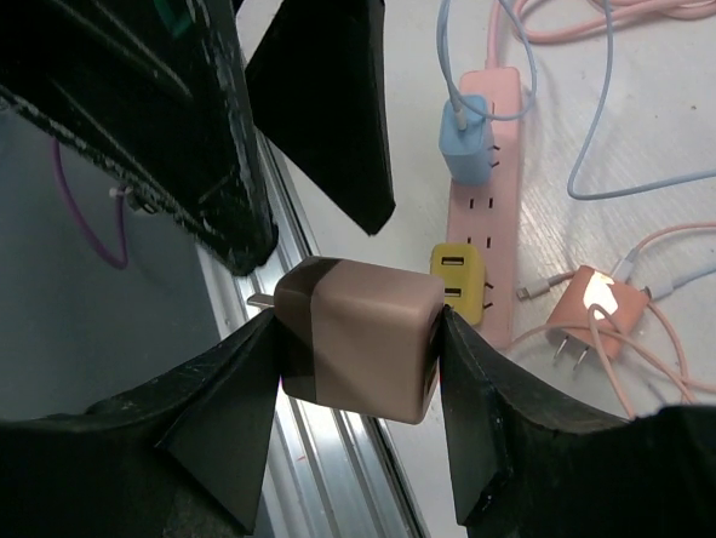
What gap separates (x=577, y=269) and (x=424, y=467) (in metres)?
0.16

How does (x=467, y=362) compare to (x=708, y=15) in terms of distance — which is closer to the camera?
(x=467, y=362)

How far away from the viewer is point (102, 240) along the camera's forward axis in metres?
0.48

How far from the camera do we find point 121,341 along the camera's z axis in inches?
16.86

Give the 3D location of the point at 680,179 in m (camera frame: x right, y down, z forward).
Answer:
(0.209, -0.058, 0.296)

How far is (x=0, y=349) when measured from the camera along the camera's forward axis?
1.582ft

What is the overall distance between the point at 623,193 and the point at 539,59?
5.10 inches

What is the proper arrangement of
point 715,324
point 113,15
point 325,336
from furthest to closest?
point 715,324, point 325,336, point 113,15

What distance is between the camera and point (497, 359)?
0.10 m

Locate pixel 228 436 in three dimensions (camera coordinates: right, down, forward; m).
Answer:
(-0.024, 0.031, 0.089)

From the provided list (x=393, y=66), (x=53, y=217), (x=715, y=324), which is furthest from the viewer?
(x=53, y=217)

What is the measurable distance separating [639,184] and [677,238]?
43mm

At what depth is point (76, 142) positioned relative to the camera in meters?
0.10

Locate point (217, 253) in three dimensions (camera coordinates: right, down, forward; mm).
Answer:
(-30, -3, 104)

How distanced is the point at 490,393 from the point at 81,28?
4.16 inches

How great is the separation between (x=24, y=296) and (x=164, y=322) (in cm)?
18.7

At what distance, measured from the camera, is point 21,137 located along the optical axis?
0.58 m

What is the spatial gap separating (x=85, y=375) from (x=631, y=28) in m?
0.53

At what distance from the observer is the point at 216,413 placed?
3.30 inches

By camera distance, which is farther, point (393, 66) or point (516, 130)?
point (393, 66)

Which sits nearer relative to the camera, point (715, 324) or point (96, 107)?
point (96, 107)

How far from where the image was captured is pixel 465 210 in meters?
0.32

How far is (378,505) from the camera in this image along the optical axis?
0.31m
